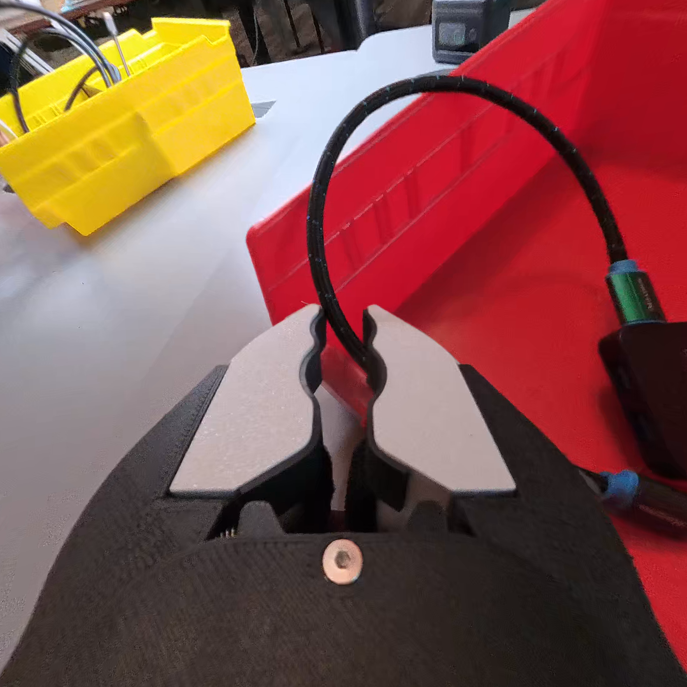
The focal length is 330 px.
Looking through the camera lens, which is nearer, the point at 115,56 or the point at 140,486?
the point at 140,486

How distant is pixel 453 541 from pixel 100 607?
53mm

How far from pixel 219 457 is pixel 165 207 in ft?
1.31

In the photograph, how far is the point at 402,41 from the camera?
45.0 cm

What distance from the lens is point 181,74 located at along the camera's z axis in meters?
0.36

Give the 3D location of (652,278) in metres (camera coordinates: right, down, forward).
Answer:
(0.179, -0.038, 0.190)

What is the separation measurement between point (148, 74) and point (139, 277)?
0.22 meters

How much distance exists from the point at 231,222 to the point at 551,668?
35.8 centimetres

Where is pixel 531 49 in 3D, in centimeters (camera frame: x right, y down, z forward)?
(10.6, -16.6, 18.1)

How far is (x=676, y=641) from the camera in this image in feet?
0.39

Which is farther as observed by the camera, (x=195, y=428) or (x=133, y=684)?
(x=195, y=428)

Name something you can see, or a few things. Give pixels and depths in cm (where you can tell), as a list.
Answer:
- black switch box [686,400]: 13.6 cm
- black braided HDMI cable [442,86]
- red bin [507,152]: 21.4 cm
- blue ring [623,488]
- grey table [100,323]: 28.9 cm
- yellow bin [122,143]: 35.5 cm

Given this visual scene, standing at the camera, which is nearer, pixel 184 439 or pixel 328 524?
pixel 184 439

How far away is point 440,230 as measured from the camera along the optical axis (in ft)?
0.69

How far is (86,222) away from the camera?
37.5 centimetres

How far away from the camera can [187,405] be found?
0.271ft

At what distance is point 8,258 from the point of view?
0.39 metres

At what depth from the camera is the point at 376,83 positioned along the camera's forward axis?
405mm
